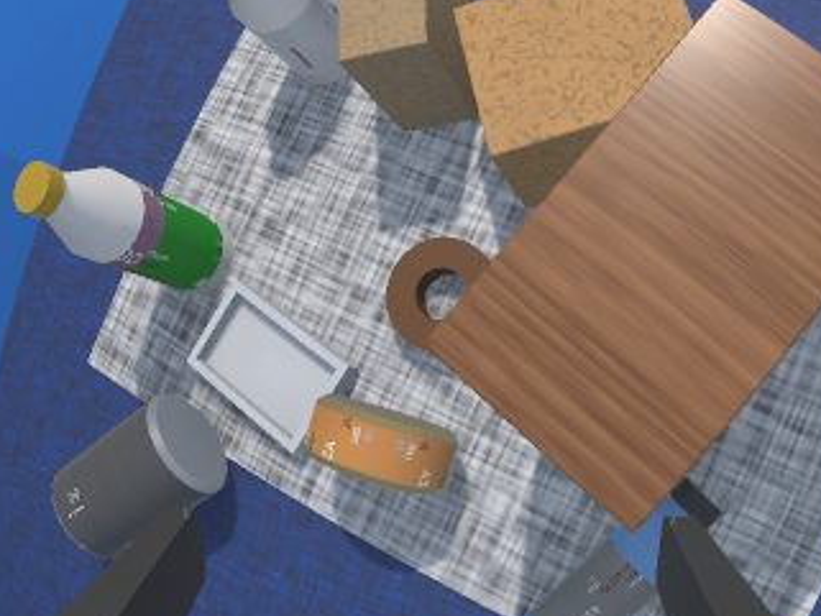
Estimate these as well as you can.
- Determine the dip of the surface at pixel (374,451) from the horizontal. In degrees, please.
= 18
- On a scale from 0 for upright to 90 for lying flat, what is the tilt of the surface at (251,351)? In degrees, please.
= 90
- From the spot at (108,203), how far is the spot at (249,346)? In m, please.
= 0.14
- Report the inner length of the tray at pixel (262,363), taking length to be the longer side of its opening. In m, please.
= 0.09
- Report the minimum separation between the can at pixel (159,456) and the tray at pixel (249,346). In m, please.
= 0.02
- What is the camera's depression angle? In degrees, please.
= 67
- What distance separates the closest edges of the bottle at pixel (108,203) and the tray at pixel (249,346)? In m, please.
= 0.02
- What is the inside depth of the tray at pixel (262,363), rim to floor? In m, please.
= 0.01
